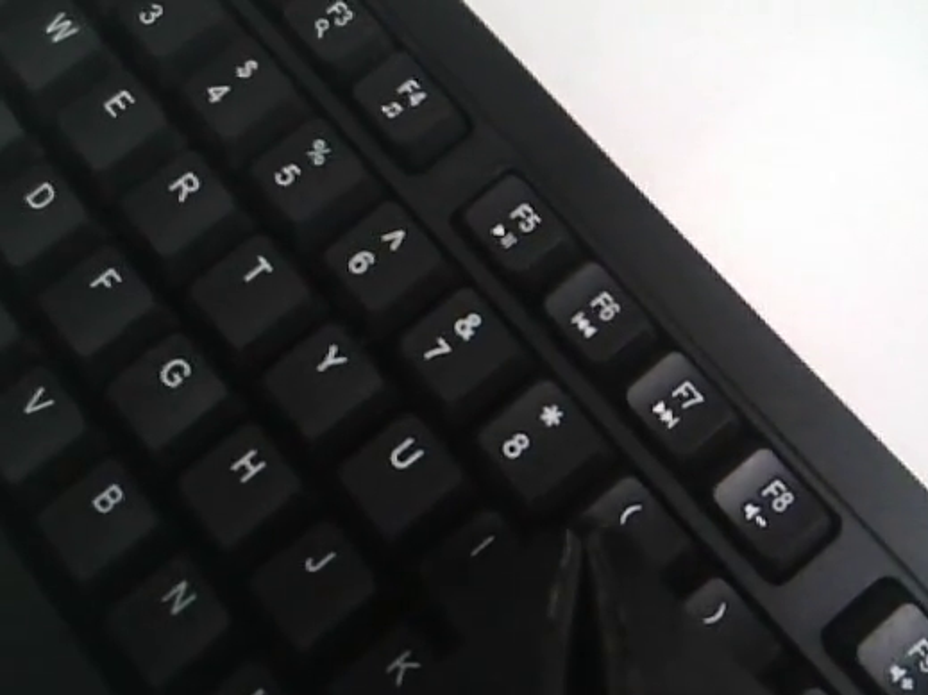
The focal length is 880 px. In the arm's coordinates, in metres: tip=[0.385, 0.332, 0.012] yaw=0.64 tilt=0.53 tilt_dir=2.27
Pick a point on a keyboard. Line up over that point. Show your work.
Keyboard: at (347, 322)
Spot straight below the gripper: (582, 636)
Error right in the picture ≈ -0.037 m
Error up in the picture ≈ 0.046 m
Picture right, in the arm's axes = (cos(yaw), sin(yaw)) = (cos(0.64), sin(0.64)) = (0.802, 0.597)
Picture up, in the arm's axes = (-sin(yaw), cos(yaw)) = (-0.597, 0.802)
Move = error right * picture right + error up * picture up = -0.037 * (0.802, 0.597) + 0.046 * (-0.597, 0.802) = (-0.057, 0.015) m
New position = tip + move = (0.385, 0.332) + (-0.057, 0.015) = (0.328, 0.347) m
Length of the move = sqrt((-0.057)^2 + 0.015^2) = 0.059 m
Lined up before moving (within 0.02 m)? 0.059 >= 0.02, so no
